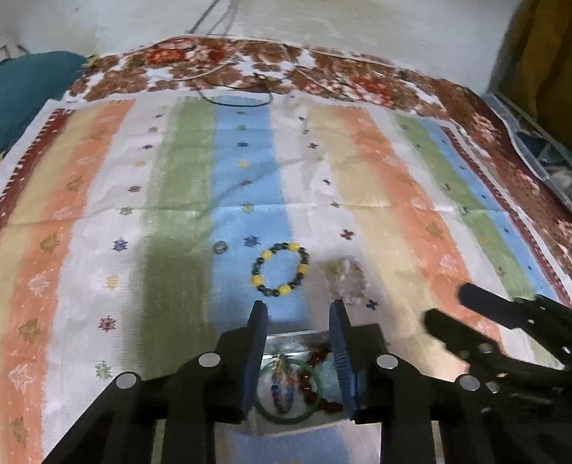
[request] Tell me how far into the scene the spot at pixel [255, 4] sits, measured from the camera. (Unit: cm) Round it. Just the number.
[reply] 69
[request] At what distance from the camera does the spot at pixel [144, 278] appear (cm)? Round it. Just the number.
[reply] 31
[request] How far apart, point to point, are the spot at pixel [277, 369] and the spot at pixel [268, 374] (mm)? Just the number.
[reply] 11
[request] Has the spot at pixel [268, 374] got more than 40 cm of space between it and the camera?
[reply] nope
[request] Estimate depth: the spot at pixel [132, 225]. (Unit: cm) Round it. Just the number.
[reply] 36
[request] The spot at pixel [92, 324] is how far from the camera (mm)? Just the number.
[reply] 255
